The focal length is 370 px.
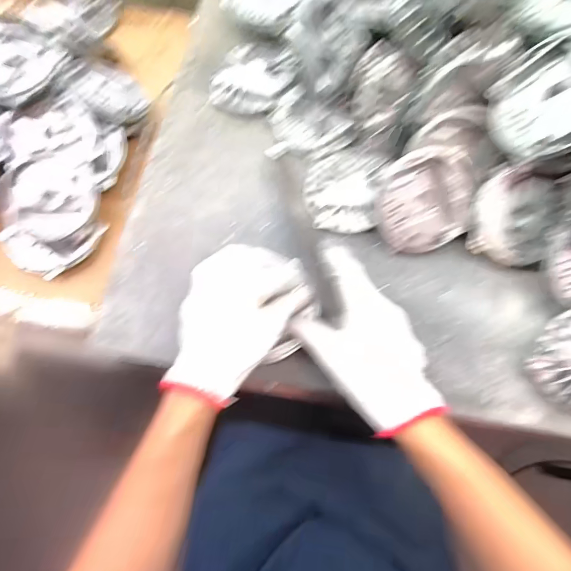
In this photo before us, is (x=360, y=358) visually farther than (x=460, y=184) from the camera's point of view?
No

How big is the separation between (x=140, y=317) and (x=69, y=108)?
318mm

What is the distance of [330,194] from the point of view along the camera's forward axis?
457 millimetres

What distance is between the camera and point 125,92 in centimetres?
57.2

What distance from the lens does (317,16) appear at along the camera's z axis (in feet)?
1.42

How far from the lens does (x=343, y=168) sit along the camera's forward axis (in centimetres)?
47.3

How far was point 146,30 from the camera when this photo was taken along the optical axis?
0.67 meters

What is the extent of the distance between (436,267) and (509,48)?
0.25 m

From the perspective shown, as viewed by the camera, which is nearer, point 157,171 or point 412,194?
point 412,194

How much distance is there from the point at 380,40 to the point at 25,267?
0.54m

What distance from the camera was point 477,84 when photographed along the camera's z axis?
1.326 ft

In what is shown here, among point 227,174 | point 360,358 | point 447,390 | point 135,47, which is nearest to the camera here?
point 360,358

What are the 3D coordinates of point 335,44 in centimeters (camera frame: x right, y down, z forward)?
(5.9, -27.8, 43.2)

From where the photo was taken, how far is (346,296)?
0.35m

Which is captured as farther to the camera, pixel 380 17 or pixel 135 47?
pixel 135 47

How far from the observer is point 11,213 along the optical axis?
51.2 cm

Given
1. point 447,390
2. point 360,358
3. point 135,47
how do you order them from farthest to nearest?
point 135,47, point 447,390, point 360,358

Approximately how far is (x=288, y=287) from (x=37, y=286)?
0.36 meters

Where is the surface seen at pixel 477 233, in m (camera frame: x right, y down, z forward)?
(0.219, -0.059, 0.413)

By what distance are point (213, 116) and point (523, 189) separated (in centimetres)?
40.2

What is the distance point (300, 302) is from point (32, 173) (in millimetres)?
399

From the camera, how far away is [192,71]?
54.7cm

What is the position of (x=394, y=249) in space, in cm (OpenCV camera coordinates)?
(12.9, -4.2, 43.3)
